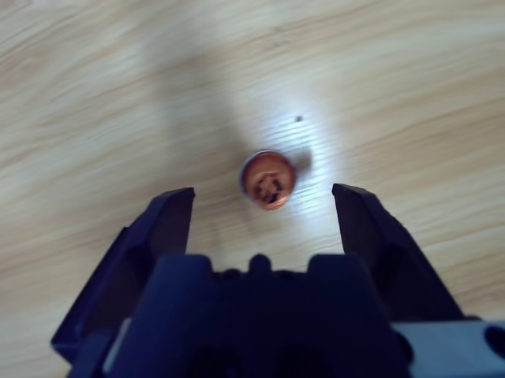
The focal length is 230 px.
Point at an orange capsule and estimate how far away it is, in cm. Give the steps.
Pixel: (269, 173)
Opposite edges: (246, 161), (289, 195)
Size in the image = sqrt((289 - 246)^2 + (195 - 161)^2) = 55 px
Actual size ≈ 3.4 cm
Depth = focal length * actual size / size in the image = 230 * 3.4 / 55 = 14.2 cm
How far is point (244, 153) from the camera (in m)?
0.149
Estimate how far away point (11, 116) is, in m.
0.136
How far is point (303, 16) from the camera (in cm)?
12.5
